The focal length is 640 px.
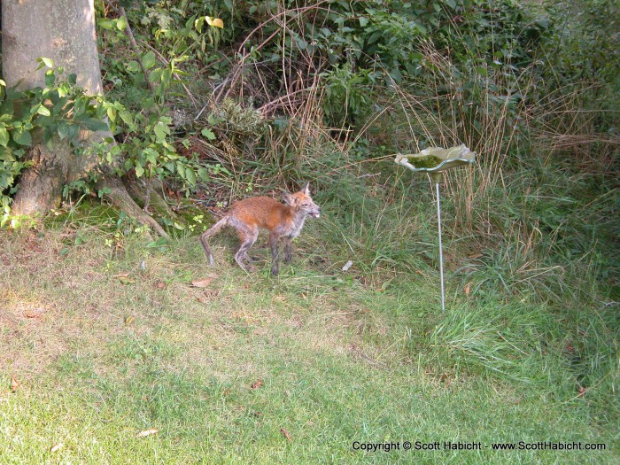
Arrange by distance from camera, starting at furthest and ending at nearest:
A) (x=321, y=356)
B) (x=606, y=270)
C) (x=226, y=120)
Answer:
(x=226, y=120) > (x=606, y=270) > (x=321, y=356)

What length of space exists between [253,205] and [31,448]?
3.64m

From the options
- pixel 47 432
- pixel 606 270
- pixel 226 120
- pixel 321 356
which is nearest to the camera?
pixel 47 432

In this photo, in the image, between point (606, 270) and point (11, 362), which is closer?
point (11, 362)

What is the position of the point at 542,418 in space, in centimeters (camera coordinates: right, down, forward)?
(182, 146, 504)

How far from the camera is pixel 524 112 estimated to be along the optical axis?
862cm

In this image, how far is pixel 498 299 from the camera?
6527 millimetres

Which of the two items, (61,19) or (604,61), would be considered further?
(604,61)

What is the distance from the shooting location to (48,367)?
5.03 meters

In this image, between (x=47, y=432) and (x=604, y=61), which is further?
(x=604, y=61)

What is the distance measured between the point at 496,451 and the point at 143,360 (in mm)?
2807

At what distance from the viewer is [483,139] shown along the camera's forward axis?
8.26 meters

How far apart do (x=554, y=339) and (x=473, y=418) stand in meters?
1.52

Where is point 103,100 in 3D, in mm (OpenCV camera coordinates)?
(-1974, -1259, 6145)

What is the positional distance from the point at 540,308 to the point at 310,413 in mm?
2770

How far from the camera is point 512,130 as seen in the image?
840 cm

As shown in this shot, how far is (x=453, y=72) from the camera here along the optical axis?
28.4ft

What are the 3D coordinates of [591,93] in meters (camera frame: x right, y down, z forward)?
(3.88, -1.92, 8.89)

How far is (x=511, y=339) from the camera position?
234 inches

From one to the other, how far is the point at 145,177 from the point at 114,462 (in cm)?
391

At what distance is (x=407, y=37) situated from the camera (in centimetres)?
860

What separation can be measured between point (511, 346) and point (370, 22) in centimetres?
510

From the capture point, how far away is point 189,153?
27.1 feet
